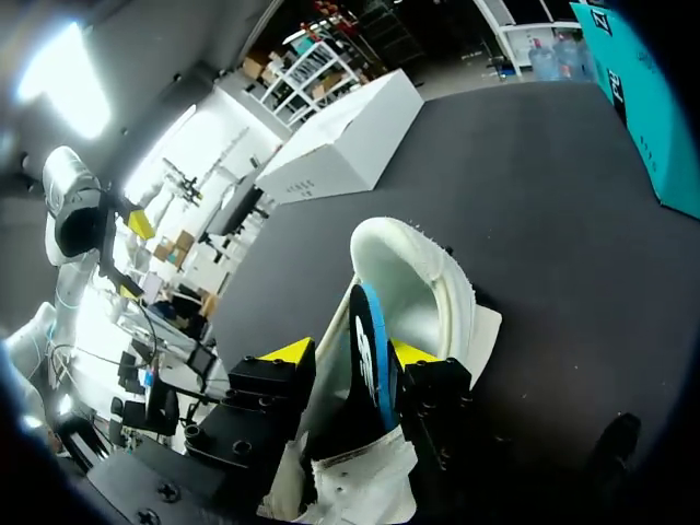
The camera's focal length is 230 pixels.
What's the distance from my viewpoint to pixel x=322, y=269? Give it in meters. Answer: 0.33 meters
What's the depth to pixel x=236, y=155? Give it in meters. Answer: 3.92 meters
Is pixel x=200, y=230 nearer to the camera than pixel x=202, y=385, or the other way round? Answer: pixel x=202, y=385
does pixel x=194, y=365 sit closer to the lens than pixel x=234, y=314 does
Yes or no? Answer: no
distance camera pixel x=392, y=354
Give it in meters. Answer: 0.10 meters
